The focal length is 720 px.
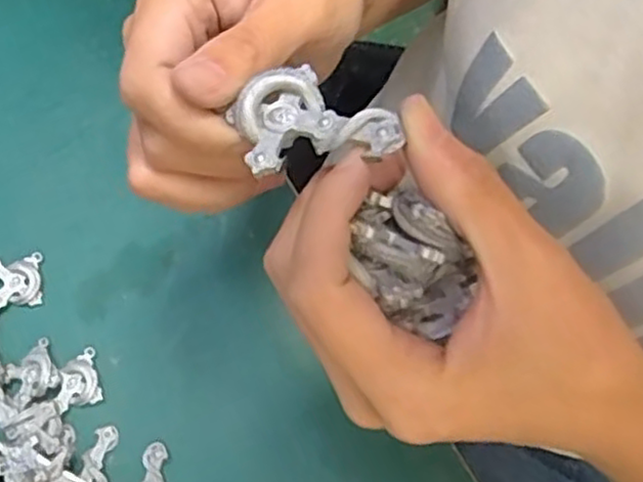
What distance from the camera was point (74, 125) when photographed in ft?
1.38

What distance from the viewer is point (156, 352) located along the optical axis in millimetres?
378

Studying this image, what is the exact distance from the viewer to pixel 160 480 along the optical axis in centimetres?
35.2

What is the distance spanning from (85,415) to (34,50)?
22.7 cm

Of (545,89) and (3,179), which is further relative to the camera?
(3,179)

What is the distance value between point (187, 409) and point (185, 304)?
0.06 metres

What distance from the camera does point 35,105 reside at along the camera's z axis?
1.379ft

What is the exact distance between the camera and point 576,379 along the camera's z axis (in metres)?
0.19

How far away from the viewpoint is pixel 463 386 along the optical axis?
17.5 cm

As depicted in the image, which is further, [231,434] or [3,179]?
[3,179]

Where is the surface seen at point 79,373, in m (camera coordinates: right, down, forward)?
(-0.126, 0.069, 0.362)

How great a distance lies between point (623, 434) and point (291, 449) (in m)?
0.20

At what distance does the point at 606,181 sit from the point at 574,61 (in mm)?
39

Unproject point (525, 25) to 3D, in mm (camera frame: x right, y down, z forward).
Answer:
(65, -70, 240)

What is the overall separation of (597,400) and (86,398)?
10.16 inches

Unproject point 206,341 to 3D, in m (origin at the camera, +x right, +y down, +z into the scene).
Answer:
(-0.062, 0.054, 0.380)

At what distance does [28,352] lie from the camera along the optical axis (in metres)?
0.37

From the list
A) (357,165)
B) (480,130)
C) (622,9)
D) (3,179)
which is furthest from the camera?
(3,179)

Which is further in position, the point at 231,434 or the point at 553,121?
the point at 231,434

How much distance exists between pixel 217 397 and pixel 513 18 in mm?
231

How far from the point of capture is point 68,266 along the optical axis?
0.39m

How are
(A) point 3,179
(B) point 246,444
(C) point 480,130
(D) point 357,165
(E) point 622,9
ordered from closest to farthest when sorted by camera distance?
(D) point 357,165 < (E) point 622,9 < (C) point 480,130 < (B) point 246,444 < (A) point 3,179

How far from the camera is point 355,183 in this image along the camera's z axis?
0.18 metres
